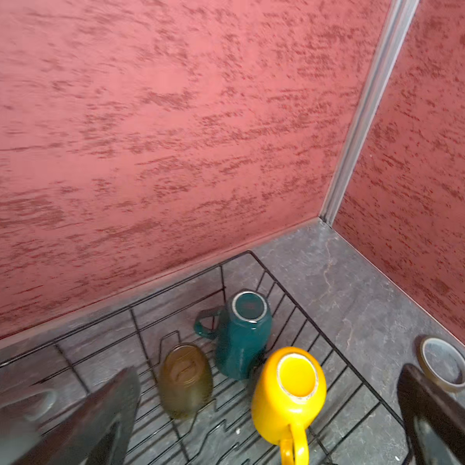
### If a point cloud filter discards everything nearer than a cutoff distance, which of the yellow mug at x=289, y=394 or the tape roll could survive while the other is cut?
the tape roll

### If a robot misplaced the tape roll onto the yellow mug at x=289, y=394's location, which direction in the image fixes it, left or right?
right

### If a second camera were placed far out along the first camera's view direction, facing back at it, which object would it see as closer, the teal mug at x=240, y=333 or the tape roll?
the tape roll

### A vertical partition drawn in the image halfway between the yellow mug at x=289, y=394 and the tape roll splits the picture in two. Which part holds the tape roll: left or right?
right

